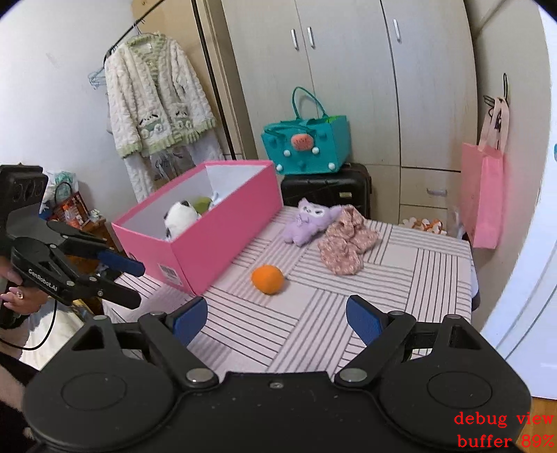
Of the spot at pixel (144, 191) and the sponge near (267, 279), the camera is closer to the sponge near (267, 279).
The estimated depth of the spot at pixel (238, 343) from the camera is 30.9cm.
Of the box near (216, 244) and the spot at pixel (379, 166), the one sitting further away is the spot at pixel (379, 166).
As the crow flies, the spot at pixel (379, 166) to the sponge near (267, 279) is 91.8cm.
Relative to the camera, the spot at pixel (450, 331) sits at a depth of 6.8cm.
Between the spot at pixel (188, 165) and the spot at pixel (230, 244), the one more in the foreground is the spot at pixel (230, 244).
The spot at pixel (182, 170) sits 169.0cm from the camera.
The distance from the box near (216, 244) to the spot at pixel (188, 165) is 141.8cm.
